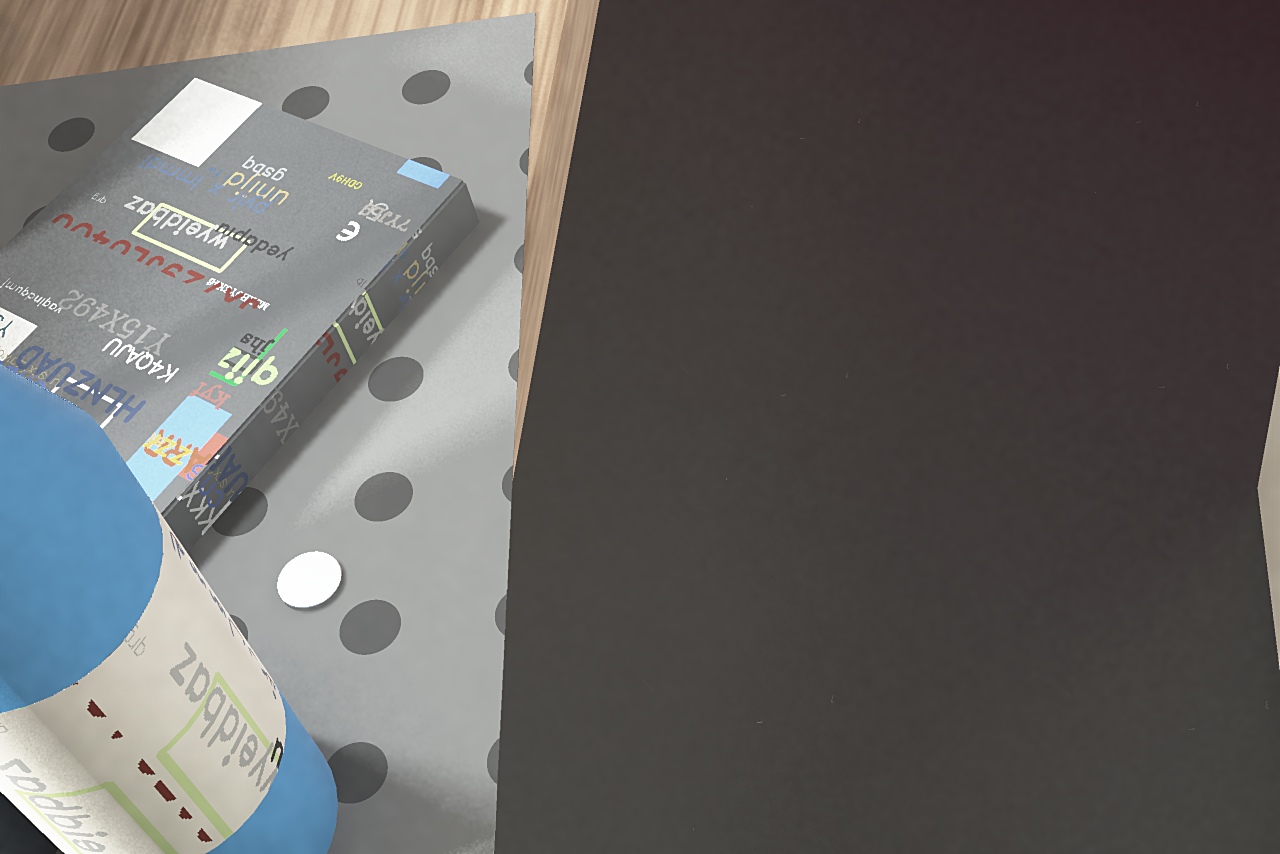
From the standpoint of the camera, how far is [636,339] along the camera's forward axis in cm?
172.4

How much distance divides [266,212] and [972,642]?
1.024m

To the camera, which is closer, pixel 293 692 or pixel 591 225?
pixel 293 692

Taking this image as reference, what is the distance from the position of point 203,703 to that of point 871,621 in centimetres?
116.3

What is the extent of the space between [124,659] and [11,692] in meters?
0.022

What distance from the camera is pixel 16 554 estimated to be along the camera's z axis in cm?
31.3

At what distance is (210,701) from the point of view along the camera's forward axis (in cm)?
37.1

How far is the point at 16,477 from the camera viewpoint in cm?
31.2

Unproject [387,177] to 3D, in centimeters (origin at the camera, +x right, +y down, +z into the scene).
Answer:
(-7.8, -7.7, 54.9)

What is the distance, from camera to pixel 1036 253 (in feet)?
5.592

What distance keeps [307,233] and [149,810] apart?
218mm

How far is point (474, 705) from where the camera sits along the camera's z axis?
1.481ft

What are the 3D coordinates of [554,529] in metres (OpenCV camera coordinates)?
(-0.077, 0.093, 1.604)

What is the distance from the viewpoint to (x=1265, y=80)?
5.876 ft

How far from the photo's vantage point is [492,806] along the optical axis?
0.433 metres

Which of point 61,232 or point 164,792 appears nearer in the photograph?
point 164,792

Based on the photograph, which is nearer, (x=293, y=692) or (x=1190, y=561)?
(x=293, y=692)

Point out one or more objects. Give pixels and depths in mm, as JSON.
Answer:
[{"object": "book", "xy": [218, 285], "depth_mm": 533}]
